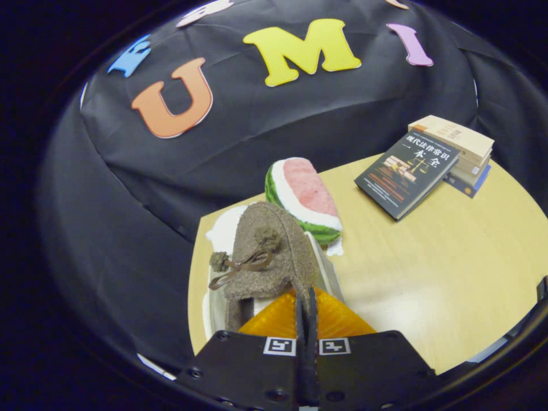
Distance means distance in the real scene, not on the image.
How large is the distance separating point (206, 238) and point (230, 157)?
355 mm

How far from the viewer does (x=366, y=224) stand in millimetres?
404

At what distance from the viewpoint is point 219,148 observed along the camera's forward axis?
0.63 m

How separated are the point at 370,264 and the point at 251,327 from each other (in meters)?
0.33

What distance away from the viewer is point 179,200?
2.519 ft

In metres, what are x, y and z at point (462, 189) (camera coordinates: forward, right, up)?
(0.299, 0.503, 0.055)

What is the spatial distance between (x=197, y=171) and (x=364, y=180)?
610 mm

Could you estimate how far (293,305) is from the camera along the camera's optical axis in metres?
0.11

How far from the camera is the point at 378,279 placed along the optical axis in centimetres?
29.5

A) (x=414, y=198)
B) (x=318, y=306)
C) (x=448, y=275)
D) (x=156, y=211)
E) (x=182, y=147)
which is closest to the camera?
(x=318, y=306)

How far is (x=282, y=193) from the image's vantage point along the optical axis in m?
0.38

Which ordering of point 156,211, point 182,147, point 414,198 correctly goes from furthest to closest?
point 156,211 → point 182,147 → point 414,198

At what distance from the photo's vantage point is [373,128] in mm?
583

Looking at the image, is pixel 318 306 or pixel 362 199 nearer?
pixel 318 306

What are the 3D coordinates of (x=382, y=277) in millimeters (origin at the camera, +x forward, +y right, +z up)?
(294, 210, -169)

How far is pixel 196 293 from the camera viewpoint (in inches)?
19.45

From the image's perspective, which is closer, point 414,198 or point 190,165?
point 414,198

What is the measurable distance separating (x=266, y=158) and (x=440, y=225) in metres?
0.62

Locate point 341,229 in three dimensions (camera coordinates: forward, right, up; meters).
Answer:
(0.359, 0.137, -0.057)

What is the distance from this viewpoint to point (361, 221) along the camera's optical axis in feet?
1.37

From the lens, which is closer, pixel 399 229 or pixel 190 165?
pixel 399 229

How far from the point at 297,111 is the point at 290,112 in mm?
25

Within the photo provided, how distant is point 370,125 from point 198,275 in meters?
0.88
